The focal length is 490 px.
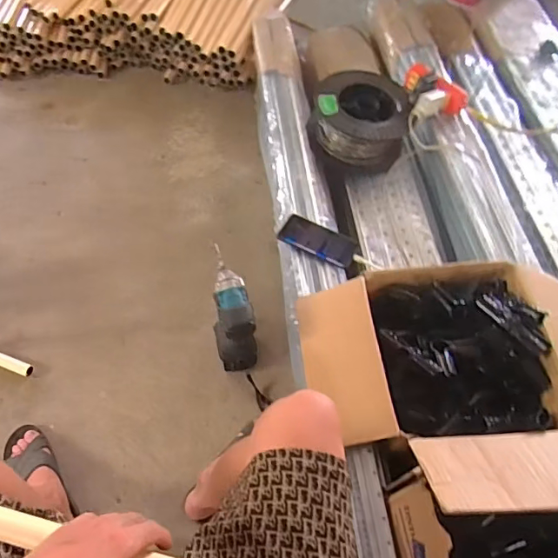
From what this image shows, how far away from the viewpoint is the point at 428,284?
3.095 feet

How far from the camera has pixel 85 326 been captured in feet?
3.621

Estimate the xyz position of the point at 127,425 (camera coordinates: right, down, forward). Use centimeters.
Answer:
(-32.4, 31.3, 98.9)

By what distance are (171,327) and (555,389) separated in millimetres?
747

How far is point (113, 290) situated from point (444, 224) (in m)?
0.788

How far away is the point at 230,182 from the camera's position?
1369 mm

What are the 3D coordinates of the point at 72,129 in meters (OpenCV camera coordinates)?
(-0.629, -0.450, 1.476)

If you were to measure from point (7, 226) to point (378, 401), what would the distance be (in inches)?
41.96

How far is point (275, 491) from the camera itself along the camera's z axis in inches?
18.11

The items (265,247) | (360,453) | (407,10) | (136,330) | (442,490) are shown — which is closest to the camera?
(442,490)

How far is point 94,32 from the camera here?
4.997 ft

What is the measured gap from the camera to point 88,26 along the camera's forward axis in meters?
1.511

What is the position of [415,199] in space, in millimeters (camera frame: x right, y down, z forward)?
(310, -178, 1222)

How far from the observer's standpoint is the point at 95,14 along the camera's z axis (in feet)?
4.863

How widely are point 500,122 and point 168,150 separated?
34.07 inches

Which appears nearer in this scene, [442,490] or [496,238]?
[442,490]

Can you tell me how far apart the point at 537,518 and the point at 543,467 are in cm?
7.3

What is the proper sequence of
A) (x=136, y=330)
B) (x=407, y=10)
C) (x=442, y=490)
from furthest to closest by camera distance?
1. (x=407, y=10)
2. (x=136, y=330)
3. (x=442, y=490)

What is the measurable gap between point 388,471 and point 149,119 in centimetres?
118.2

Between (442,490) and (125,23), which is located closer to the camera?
(442,490)

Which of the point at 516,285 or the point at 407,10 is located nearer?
the point at 516,285

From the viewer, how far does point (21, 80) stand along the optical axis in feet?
5.162

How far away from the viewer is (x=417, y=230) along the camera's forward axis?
1.168 metres
